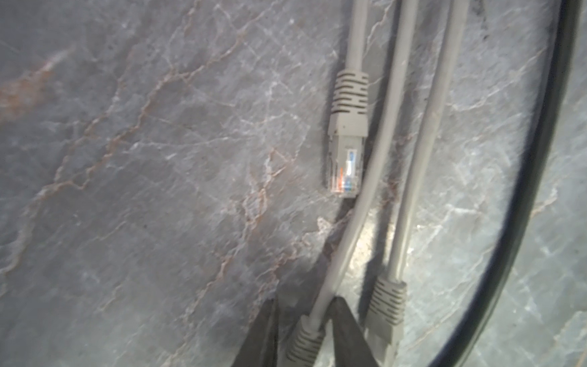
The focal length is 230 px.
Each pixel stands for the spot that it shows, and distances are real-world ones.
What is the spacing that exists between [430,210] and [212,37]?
112mm

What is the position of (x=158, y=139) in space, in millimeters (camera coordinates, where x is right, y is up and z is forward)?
(-52, 16, 89)

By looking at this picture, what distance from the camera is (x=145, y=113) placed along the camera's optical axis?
0.09 m

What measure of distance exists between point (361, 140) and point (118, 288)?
0.366ft

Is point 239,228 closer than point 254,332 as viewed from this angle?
No

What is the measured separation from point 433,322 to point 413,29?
0.12 metres

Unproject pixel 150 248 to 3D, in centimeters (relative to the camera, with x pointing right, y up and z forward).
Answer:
(-5.7, -2.5, 9.3)

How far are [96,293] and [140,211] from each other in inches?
1.42

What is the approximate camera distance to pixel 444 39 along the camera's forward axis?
0.273 ft

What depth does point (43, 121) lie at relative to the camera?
8.6cm

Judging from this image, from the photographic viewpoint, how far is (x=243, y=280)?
97 millimetres

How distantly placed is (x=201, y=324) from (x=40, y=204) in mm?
75

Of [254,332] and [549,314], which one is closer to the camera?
[254,332]

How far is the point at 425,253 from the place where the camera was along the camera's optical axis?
0.10 metres

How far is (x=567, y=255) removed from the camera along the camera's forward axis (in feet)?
0.35

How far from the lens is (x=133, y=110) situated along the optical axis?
0.09 meters

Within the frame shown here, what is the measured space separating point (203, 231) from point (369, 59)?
94 millimetres

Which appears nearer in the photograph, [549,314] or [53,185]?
[53,185]

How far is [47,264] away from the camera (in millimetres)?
91

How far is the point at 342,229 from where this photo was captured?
97 millimetres

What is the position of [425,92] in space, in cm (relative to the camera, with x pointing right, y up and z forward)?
(5.6, 3.6, 9.4)
